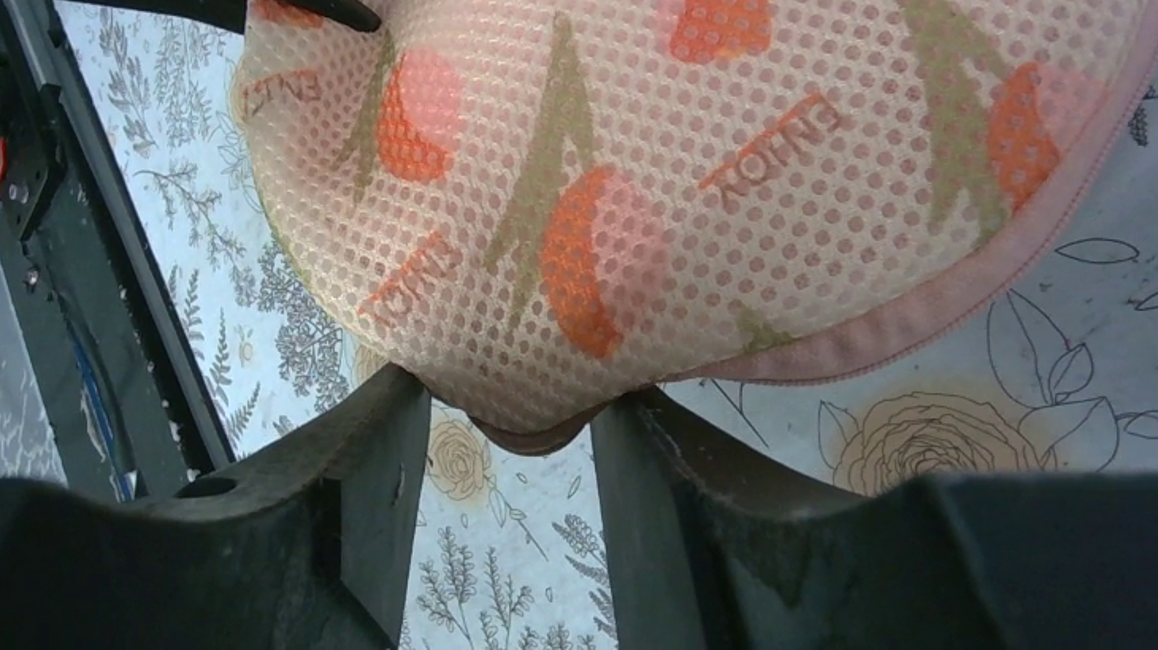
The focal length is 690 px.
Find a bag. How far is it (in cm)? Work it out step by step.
Position in the image: (714, 127)
Edges: (253, 161), (1100, 161)
Size in the image = 1100 - 253 = 847 px
Actual size ~ 14.0 cm
Distance from the camera = focal length * actual size / size in the image = 690 * 14.0 / 847 = 11.4 cm
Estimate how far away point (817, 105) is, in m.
0.10
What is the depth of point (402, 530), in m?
0.11
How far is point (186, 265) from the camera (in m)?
0.34
